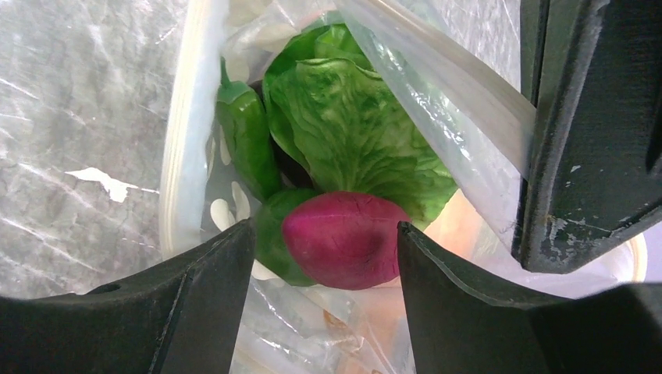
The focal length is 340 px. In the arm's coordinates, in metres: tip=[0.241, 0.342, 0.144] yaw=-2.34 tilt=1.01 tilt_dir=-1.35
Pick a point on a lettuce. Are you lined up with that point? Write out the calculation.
Lettuce: at (351, 132)
Going straight down, the gripper lands at: (322, 227)
Offset right in the picture ≈ 0.022 m
Offset up in the picture ≈ 0.043 m
Picture right, in the arm's axes = (cos(yaw), sin(yaw)) = (cos(-2.34), sin(-2.34)) = (-0.696, -0.718)
Picture up, in the arm's axes = (-sin(yaw), cos(yaw)) = (0.718, -0.696)
Move = offset right * picture right + offset up * picture up = 0.022 * (-0.696, -0.718) + 0.043 * (0.718, -0.696) = (0.016, -0.046) m
Goal = tip + move = (0.241, 0.342) + (0.016, -0.046) = (0.257, 0.296) m
Length of the move = sqrt(0.016^2 + (-0.046)^2) = 0.049 m
Lined up (within 0.02 m)? 0.049 >= 0.02, so no
